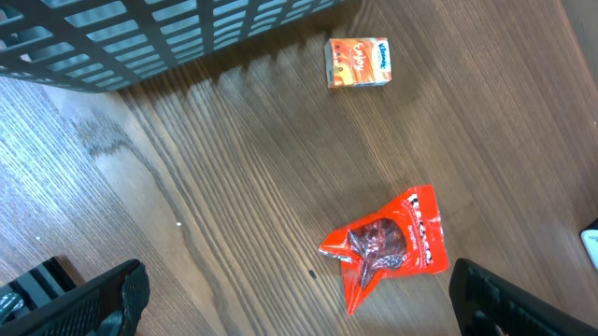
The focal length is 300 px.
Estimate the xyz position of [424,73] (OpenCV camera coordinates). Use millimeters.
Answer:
(165, -126, 397)

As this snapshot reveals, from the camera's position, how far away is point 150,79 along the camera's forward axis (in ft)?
1.061

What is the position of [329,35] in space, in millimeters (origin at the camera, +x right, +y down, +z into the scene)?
(36, -161, 367)

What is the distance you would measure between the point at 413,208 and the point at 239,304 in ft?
0.767

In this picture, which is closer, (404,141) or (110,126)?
(110,126)

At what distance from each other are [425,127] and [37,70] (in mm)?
389

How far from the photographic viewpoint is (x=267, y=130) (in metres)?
0.352

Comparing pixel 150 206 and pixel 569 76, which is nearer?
pixel 150 206

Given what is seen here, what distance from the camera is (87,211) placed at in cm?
31.3

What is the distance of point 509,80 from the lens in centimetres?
42.7

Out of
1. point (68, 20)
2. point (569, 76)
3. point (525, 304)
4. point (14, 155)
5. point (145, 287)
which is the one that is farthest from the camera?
point (569, 76)

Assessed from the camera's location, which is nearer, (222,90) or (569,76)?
(222,90)

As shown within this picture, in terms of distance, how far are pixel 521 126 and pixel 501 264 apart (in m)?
0.201

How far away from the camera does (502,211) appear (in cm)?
42.8

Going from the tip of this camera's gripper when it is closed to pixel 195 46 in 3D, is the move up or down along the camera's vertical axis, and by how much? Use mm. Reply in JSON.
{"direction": "up", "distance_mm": 138}

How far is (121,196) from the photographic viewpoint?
0.320 metres

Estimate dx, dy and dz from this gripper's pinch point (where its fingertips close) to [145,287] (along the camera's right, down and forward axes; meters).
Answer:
(-0.048, 0.004, 0.001)

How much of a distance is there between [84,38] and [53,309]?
15.4 centimetres

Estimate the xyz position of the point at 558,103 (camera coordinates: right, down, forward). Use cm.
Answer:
(38.6, -9.8, 44.7)

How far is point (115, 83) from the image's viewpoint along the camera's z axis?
0.267m

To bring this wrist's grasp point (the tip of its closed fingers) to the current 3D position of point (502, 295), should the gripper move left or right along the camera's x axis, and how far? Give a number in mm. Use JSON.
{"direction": "right", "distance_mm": 49}

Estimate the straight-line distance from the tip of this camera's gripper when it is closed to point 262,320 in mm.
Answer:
300

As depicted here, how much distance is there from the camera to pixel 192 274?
337 mm

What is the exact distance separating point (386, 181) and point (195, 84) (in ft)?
0.839

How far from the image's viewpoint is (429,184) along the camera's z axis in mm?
401

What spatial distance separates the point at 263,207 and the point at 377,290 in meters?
0.182

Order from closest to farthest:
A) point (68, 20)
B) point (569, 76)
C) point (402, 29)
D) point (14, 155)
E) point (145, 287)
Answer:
point (145, 287) < point (68, 20) < point (14, 155) < point (402, 29) < point (569, 76)
